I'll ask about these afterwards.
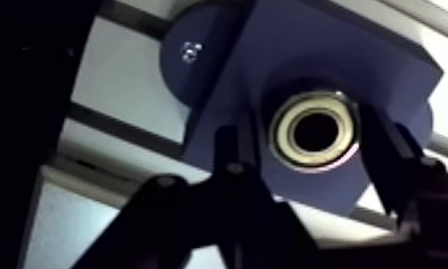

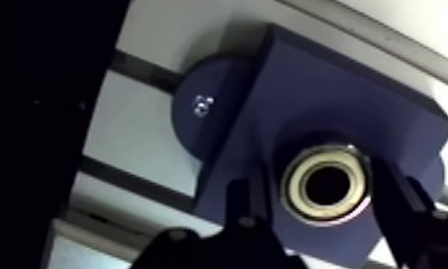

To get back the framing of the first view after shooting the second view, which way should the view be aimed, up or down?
Down.

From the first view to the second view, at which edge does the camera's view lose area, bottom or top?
Bottom.

